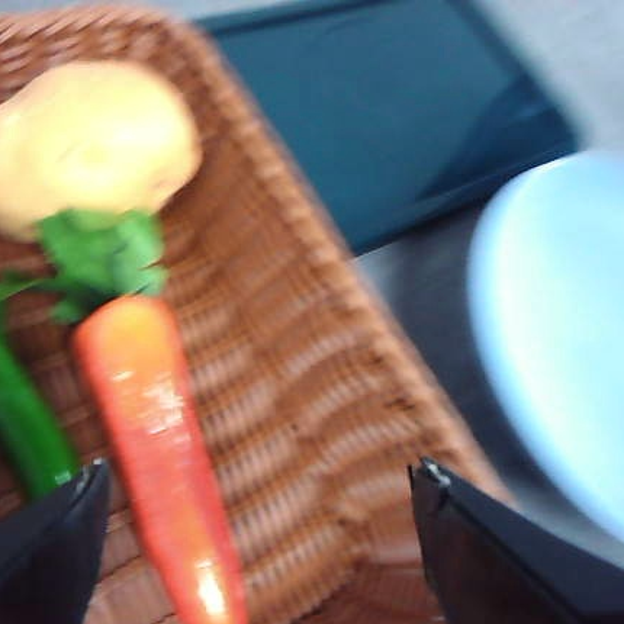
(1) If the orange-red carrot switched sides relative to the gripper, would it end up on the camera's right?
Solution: yes
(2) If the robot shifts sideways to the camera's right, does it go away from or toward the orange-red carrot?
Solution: away from
